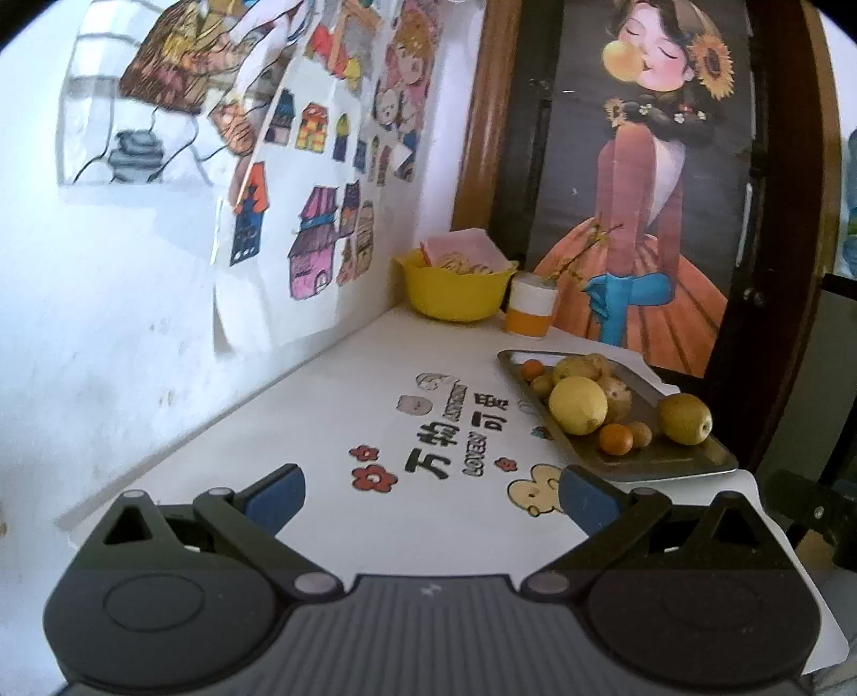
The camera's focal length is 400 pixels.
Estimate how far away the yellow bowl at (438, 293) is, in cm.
67.1
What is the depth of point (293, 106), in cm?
25.9
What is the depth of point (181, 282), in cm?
21.5
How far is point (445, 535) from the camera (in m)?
0.218
